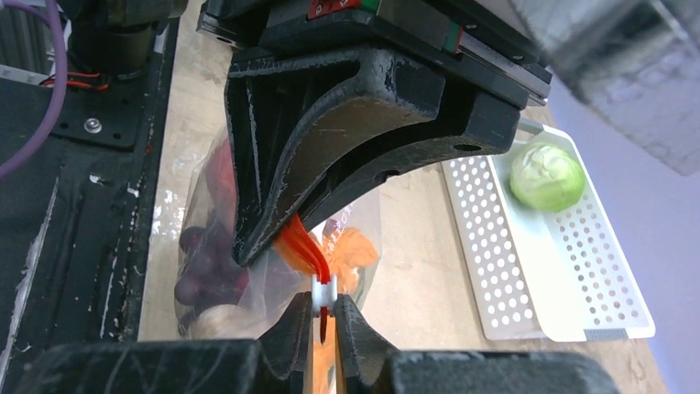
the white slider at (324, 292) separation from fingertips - 0.8 cm.
